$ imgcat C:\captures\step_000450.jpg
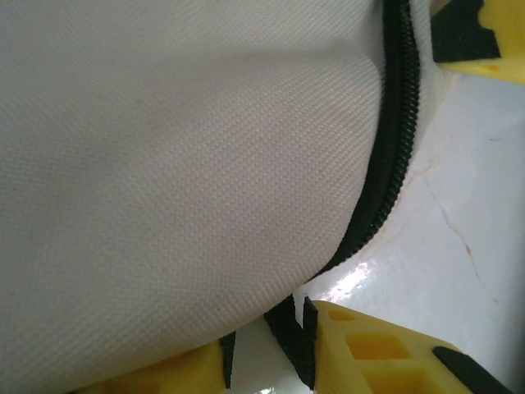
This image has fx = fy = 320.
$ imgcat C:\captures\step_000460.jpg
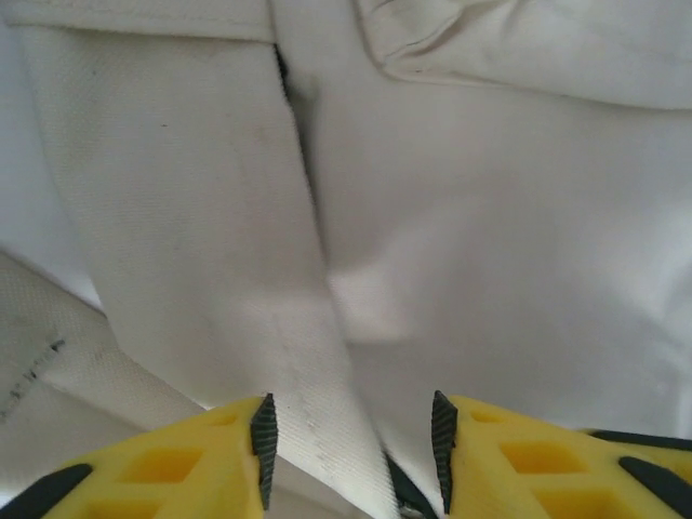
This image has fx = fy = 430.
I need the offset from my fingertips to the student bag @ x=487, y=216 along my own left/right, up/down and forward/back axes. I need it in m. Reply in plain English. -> I'd say 0.051 m right, 0.017 m up and 0.082 m forward.
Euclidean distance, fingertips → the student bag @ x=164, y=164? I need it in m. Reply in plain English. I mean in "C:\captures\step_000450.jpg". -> 0.056 m in a straight line.
